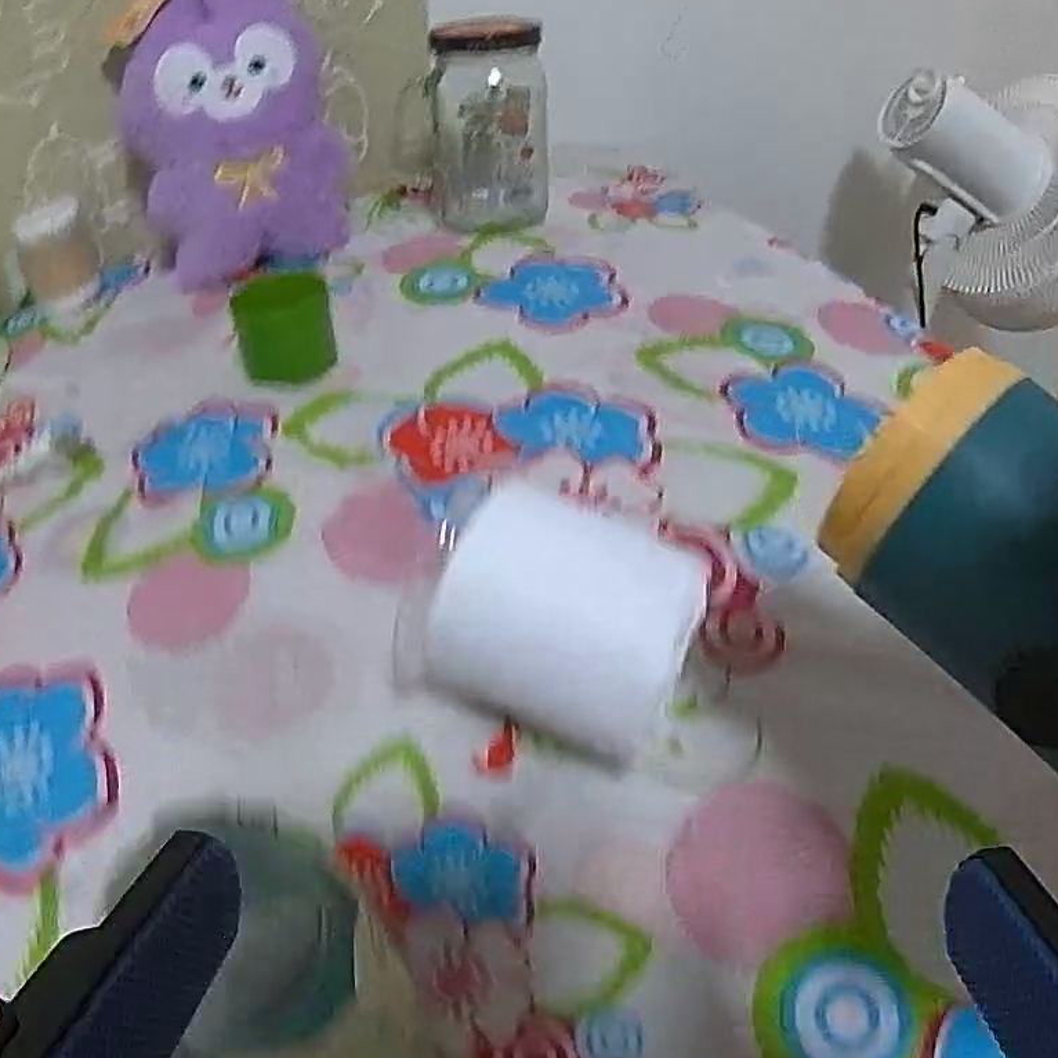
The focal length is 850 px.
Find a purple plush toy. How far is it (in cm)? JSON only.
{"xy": [221, 98], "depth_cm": 42.5}
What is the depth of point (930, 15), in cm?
70.9
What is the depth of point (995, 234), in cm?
70.9
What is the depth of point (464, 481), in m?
0.353
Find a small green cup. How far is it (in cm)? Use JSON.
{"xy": [283, 316], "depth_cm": 37.7}
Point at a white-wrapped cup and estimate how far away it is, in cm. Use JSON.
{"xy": [560, 615], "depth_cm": 22.7}
